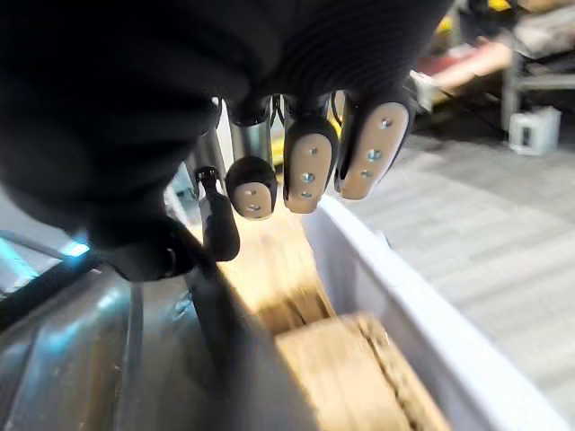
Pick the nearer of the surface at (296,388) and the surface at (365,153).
surface at (296,388)
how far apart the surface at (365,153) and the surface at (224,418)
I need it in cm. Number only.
13.2
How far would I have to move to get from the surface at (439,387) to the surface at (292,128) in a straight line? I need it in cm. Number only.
13.3
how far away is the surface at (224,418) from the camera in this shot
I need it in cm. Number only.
12.2
